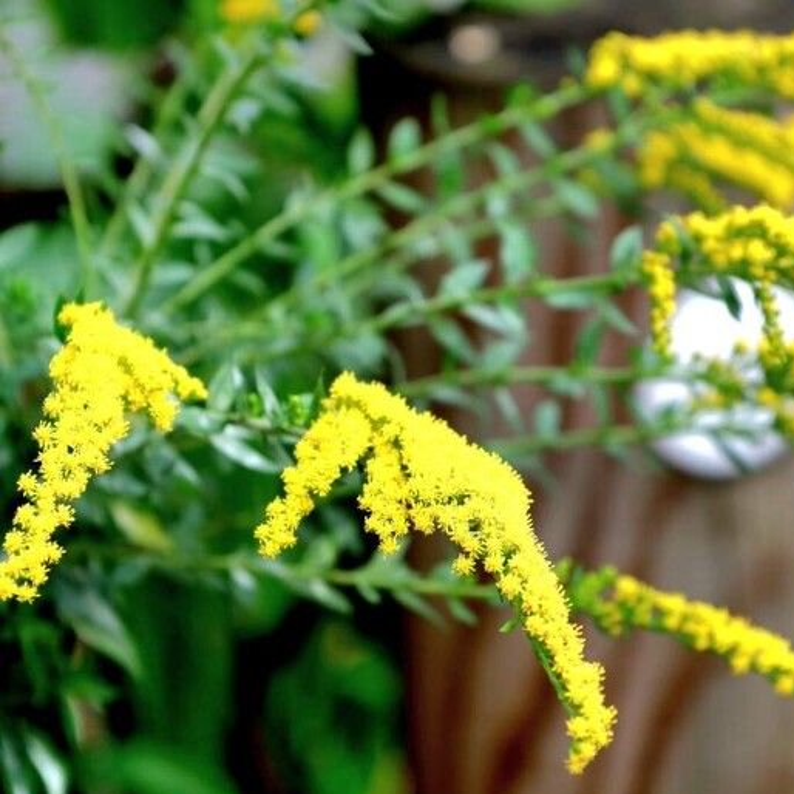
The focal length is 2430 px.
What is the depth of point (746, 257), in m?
0.517
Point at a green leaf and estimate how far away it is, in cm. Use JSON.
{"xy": [172, 785], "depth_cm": 86.5}
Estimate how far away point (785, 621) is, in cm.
80.9
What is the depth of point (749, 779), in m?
0.808
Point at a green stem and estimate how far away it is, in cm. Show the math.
Position in the image: (373, 183)
Edges: (166, 306), (580, 84)
Size in the image = √((580 - 166)² + (306 - 84)²) = 470 px
True size ≈ 12.1 cm
Depth = focal length × true size / size in the image = 2430 × 12.1 / 470 = 62.6 cm
